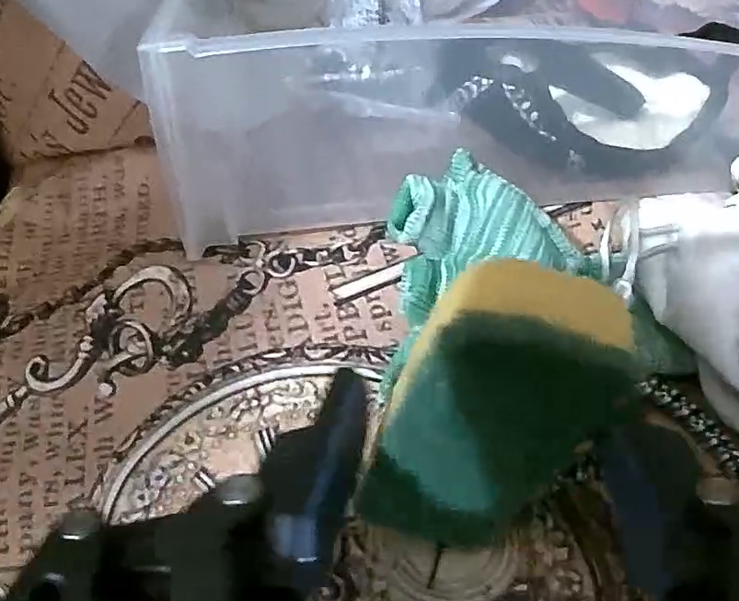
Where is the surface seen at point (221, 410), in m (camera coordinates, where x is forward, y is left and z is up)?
(0.152, 0.042, -0.031)

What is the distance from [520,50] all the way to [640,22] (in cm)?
20.7

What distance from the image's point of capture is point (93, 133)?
0.700 ft

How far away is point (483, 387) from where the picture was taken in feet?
0.307

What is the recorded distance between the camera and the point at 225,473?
138 mm

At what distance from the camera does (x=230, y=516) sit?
78 mm

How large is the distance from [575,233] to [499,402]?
12.2 cm

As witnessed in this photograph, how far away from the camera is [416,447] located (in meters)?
0.105

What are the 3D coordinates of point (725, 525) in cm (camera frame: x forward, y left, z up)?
(6.3, -4.8, -3.3)

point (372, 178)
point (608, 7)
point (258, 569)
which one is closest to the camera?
point (258, 569)

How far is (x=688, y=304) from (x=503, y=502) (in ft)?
0.211

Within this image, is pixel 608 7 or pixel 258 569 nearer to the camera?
pixel 258 569

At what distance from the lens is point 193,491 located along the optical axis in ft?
0.440

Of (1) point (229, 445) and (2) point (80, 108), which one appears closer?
(1) point (229, 445)

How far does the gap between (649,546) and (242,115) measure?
0.459 ft

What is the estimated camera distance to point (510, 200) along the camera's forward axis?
15.2cm

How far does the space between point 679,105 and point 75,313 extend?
22.4 cm

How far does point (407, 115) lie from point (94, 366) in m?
0.124

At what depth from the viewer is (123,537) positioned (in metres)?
0.077

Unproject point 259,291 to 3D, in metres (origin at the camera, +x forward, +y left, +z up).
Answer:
(0.183, 0.036, 0.003)

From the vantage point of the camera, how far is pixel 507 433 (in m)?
0.098

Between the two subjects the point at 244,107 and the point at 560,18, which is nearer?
the point at 244,107

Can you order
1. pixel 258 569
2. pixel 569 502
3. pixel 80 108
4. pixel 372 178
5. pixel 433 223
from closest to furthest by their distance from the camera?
pixel 258 569
pixel 569 502
pixel 433 223
pixel 372 178
pixel 80 108
